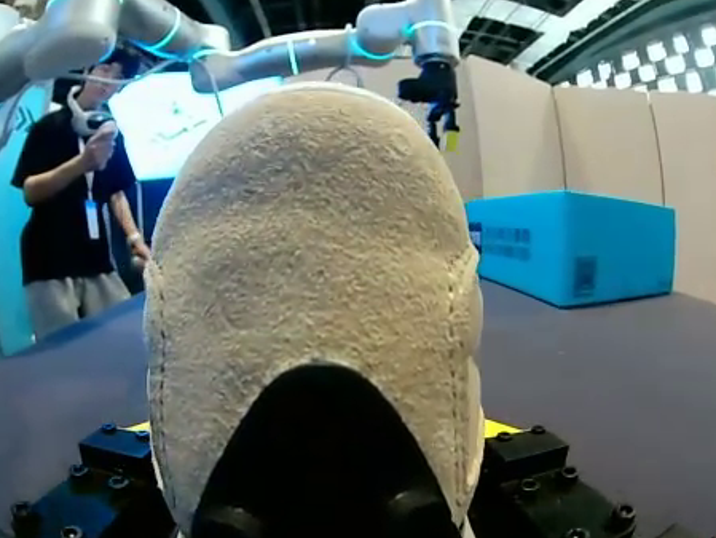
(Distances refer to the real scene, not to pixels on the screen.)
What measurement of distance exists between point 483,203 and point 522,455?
54.9cm

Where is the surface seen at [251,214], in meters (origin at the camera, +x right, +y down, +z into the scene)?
(-0.021, -0.011, 0.062)

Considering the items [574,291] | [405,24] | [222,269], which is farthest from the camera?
[405,24]

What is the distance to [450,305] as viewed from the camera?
0.212 ft

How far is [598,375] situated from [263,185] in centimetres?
24.4

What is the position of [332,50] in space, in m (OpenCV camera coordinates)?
(-0.044, -0.482, 0.625)

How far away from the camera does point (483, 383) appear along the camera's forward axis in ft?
0.653

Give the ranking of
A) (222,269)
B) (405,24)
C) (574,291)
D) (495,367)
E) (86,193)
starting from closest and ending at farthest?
(222,269), (495,367), (574,291), (405,24), (86,193)

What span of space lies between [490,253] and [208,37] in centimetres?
72.4

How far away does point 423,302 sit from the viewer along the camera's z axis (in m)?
0.063

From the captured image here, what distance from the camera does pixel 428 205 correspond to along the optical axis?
69 millimetres

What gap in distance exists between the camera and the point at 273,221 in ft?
0.204

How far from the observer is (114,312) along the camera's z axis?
0.405 meters

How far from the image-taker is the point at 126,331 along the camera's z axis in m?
0.317

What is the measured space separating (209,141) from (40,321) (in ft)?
3.656

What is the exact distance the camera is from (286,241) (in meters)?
0.061

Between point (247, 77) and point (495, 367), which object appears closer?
point (495, 367)

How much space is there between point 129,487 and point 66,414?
164 mm

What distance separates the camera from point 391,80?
1.774 m

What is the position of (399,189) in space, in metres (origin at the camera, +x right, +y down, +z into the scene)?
(0.009, -0.016, 0.067)

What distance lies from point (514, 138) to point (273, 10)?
4097 millimetres

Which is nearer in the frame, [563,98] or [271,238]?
[271,238]
